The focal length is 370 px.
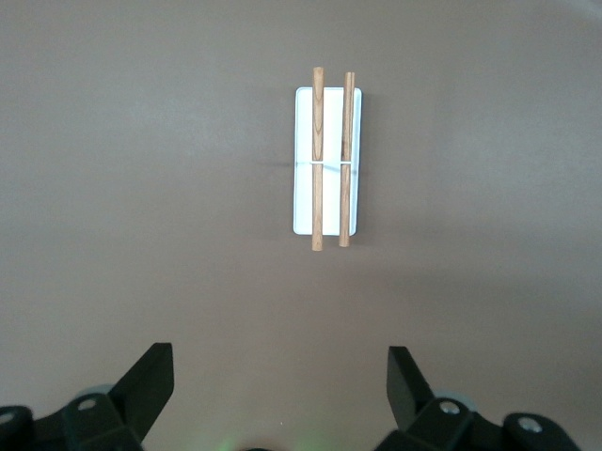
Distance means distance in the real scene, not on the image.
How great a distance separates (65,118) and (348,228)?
0.509m

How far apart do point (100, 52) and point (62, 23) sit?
0.235 feet

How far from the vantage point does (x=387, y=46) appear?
576 millimetres

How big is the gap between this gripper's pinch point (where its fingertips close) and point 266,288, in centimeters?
48.8

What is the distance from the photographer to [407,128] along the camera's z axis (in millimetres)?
596

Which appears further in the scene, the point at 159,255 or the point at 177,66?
the point at 159,255

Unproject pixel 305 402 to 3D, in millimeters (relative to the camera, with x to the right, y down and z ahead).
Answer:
(2, 324, 679)

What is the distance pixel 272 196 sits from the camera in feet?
2.037

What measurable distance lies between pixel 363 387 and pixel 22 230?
0.677 m

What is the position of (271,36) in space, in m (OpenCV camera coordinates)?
(-0.052, -0.309, 0.579)

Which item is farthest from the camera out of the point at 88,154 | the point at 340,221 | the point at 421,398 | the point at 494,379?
the point at 494,379

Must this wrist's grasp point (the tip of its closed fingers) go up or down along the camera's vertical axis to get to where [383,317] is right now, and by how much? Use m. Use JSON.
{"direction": "down", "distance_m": 0.094}

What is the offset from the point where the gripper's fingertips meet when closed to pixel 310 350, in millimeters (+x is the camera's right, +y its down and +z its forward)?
(23, 159, 498)

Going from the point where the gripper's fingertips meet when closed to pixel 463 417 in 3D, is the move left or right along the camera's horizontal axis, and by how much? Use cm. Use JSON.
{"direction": "right", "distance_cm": 5.4}

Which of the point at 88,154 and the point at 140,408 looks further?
the point at 88,154

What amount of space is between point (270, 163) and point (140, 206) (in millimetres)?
238

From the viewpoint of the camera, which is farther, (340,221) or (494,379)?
(494,379)

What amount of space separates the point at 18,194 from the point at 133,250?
22.1 centimetres

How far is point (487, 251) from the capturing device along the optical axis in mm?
624

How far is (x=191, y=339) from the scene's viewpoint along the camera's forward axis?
666 millimetres

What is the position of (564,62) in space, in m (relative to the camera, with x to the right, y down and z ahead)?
(0.412, -0.264, 0.572)

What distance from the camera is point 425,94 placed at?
0.586 m

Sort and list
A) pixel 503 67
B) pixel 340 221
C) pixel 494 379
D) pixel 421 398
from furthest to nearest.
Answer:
pixel 494 379, pixel 503 67, pixel 340 221, pixel 421 398

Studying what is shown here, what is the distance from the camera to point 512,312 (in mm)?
639

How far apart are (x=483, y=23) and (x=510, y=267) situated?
40.2 cm

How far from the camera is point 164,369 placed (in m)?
0.146

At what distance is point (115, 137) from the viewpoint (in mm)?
612
